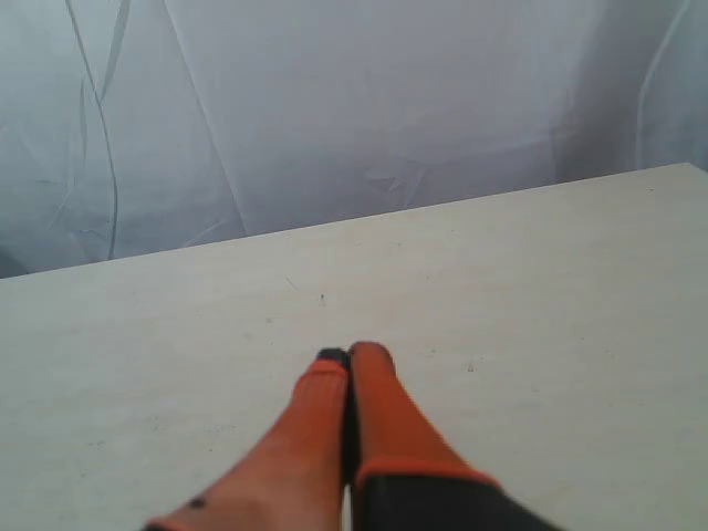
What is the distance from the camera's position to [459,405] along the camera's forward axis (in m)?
0.378

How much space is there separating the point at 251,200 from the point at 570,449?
605mm

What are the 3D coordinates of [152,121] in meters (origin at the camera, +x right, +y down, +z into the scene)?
(-0.287, -0.175, 0.785)

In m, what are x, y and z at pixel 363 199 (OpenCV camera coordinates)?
(0.016, -0.065, 0.808)

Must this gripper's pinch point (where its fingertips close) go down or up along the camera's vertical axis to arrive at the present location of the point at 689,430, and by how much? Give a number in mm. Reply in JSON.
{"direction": "down", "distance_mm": 79}

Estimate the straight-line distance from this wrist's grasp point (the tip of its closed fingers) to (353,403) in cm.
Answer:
2.4

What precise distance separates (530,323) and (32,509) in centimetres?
38.5

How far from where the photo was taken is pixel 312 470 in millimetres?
71

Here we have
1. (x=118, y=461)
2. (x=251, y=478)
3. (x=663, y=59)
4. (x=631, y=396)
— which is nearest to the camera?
(x=251, y=478)

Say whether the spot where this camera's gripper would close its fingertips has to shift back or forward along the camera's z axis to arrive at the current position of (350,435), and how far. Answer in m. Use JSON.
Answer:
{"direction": "back", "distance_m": 0.019}

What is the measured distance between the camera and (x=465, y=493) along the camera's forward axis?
66 mm

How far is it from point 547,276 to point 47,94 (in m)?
0.714

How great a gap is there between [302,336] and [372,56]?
403 millimetres

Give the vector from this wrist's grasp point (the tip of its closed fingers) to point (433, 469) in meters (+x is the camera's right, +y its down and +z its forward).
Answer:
(0.011, -0.002, -0.048)

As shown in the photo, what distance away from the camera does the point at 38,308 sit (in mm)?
645

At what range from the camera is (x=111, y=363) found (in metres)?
0.511

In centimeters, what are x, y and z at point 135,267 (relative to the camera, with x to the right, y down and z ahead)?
(-27.5, 3.0, 69.6)

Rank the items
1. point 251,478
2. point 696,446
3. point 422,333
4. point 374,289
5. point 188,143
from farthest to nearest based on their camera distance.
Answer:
point 188,143 → point 374,289 → point 422,333 → point 696,446 → point 251,478

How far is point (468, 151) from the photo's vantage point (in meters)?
0.756

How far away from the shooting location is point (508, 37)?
2.243ft

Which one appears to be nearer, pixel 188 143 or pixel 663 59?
pixel 663 59

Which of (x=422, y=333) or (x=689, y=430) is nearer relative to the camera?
(x=689, y=430)

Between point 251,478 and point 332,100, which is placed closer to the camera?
point 251,478

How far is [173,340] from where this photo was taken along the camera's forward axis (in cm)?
52.7

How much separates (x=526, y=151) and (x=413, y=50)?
0.672 feet

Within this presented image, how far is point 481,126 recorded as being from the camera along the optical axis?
73.9 centimetres

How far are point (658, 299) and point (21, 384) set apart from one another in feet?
1.840
